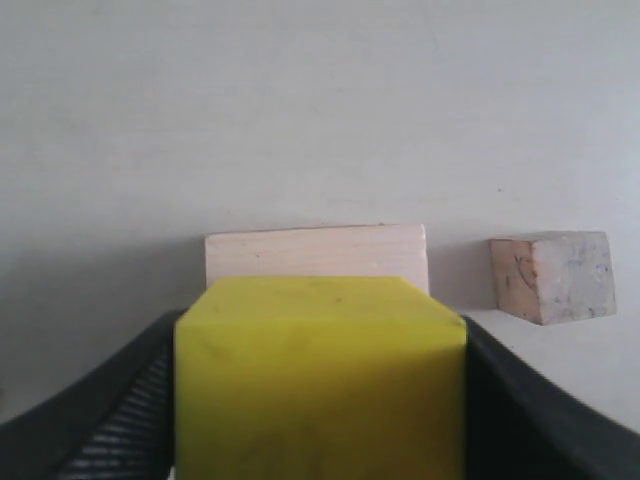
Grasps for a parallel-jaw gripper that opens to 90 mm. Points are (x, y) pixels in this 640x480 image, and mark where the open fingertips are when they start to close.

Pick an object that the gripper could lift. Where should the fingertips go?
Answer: [[510, 198], [565, 343]]

